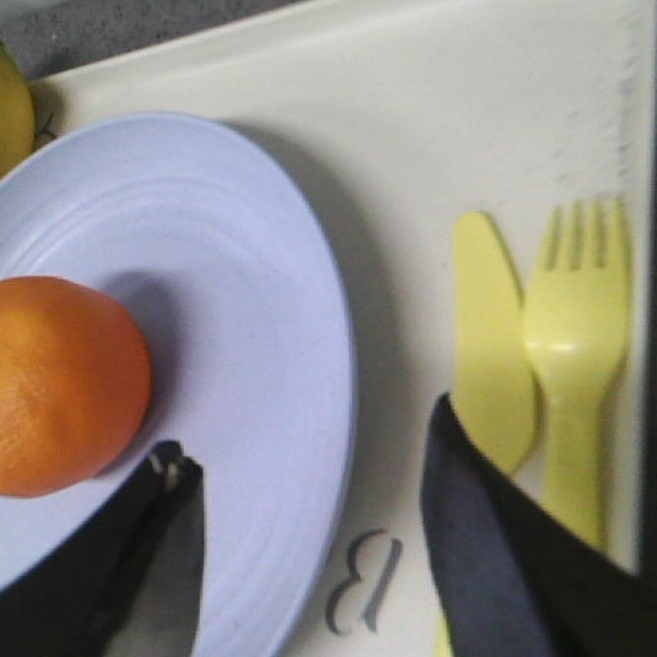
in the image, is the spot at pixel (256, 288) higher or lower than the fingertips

Higher.

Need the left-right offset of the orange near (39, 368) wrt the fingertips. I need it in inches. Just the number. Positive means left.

3.0

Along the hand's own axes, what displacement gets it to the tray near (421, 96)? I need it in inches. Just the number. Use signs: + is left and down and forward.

(-1.5, -1.9, 5.6)

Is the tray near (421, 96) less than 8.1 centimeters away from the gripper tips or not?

No.

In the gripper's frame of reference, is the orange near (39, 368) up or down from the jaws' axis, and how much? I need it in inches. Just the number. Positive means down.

0.9

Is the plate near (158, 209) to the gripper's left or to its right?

left

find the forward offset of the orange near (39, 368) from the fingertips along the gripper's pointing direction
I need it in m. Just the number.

0.087

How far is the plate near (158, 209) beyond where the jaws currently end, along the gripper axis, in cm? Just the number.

17.8

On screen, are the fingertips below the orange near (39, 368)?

Yes.

